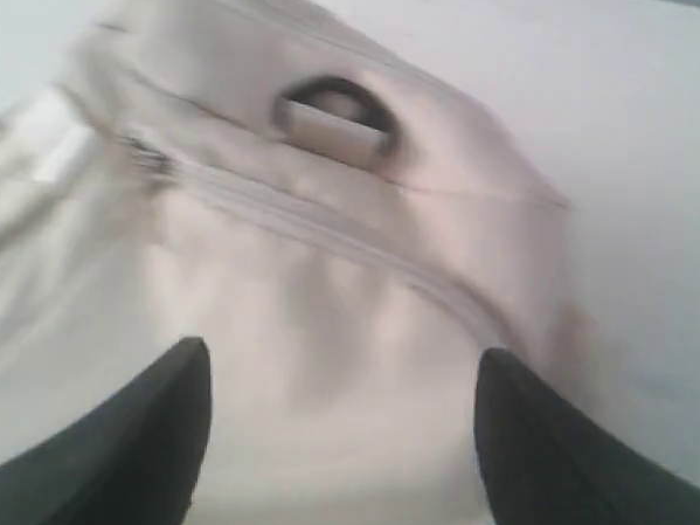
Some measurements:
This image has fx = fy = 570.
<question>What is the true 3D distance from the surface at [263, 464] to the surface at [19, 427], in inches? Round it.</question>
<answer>6</answer>
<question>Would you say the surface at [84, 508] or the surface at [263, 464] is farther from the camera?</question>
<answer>surface at [263, 464]</answer>
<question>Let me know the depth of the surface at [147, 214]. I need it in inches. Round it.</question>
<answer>12</answer>
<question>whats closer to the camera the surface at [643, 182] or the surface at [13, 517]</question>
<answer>surface at [13, 517]</answer>
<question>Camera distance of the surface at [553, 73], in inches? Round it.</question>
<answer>15</answer>
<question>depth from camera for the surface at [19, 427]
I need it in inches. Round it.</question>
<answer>12</answer>
